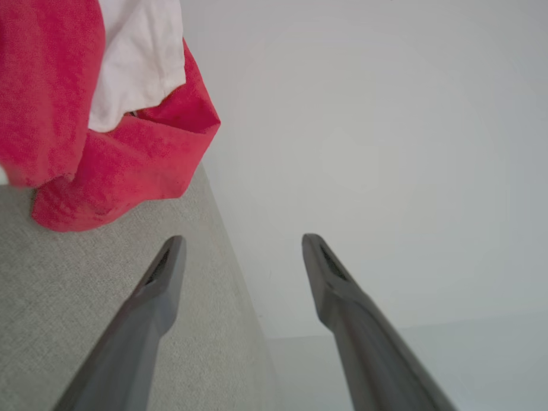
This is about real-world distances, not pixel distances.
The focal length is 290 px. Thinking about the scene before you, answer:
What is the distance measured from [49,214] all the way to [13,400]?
0.296 feet

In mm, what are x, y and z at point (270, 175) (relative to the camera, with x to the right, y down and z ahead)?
(-8, -61, 601)

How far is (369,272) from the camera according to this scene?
2.395 feet

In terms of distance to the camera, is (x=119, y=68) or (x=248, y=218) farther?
(x=248, y=218)

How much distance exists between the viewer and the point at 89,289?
0.560 feet

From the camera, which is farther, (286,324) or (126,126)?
(286,324)

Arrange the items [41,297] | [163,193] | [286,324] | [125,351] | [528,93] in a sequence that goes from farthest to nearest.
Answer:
1. [286,324]
2. [528,93]
3. [163,193]
4. [41,297]
5. [125,351]

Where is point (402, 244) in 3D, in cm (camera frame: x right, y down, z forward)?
(28.4, 8.7, 68.4)

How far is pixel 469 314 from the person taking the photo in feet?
2.608

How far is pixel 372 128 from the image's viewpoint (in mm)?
550

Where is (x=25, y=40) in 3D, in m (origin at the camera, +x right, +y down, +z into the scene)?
(-0.094, -0.063, 0.099)

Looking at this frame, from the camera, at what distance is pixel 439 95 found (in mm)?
519

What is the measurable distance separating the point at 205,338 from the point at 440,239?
0.573 meters

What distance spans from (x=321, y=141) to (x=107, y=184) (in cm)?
46.0

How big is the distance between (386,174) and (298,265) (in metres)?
0.291

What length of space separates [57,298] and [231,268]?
0.294m

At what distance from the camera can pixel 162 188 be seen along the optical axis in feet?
0.664

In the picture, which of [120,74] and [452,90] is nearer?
[120,74]

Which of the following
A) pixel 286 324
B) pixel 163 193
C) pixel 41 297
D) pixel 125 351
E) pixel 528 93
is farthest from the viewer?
pixel 286 324

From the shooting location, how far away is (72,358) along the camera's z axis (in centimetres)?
15.4

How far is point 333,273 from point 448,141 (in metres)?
0.577

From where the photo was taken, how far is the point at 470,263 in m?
0.705

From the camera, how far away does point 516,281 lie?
0.729 m
